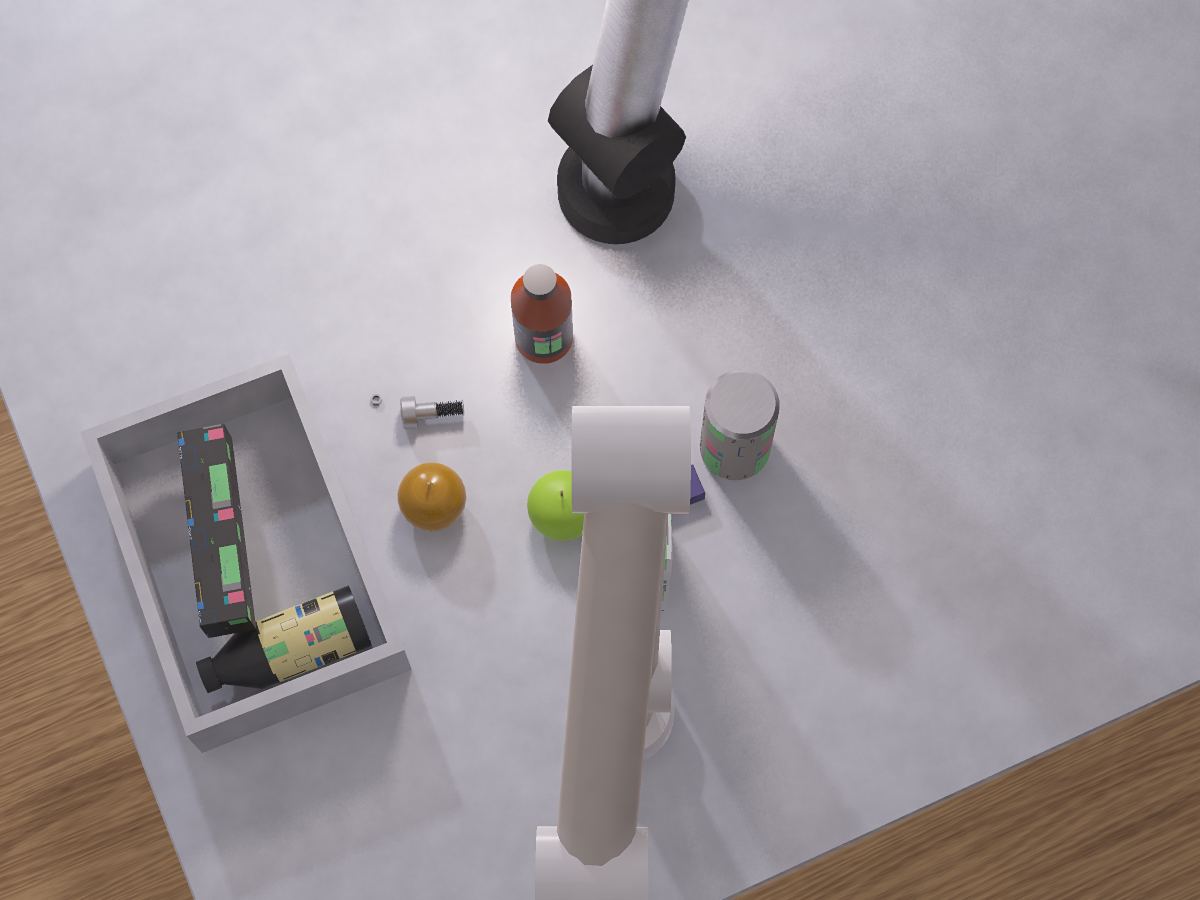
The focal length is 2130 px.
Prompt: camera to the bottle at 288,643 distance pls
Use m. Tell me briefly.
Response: The depth is 1.87 m.

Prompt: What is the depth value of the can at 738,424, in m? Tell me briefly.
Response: 1.87 m.

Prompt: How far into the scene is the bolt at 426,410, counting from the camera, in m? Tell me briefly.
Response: 1.98 m.

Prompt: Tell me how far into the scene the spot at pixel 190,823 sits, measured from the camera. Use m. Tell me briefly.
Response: Estimated at 1.88 m.

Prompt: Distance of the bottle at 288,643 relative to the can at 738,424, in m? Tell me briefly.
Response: approx 0.44 m

